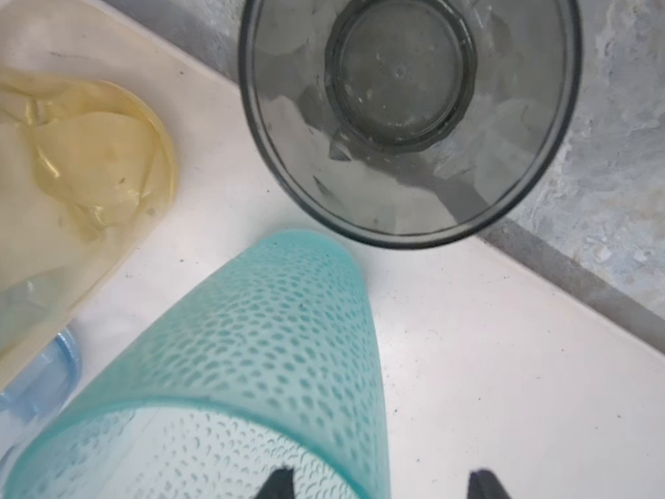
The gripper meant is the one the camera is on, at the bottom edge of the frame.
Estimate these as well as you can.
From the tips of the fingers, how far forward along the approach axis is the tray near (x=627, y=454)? Around 9.7 cm forward.
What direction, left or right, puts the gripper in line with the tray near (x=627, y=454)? Should be right.
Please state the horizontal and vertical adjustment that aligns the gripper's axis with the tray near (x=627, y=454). Shift 12.3 cm right and 10.6 cm down.
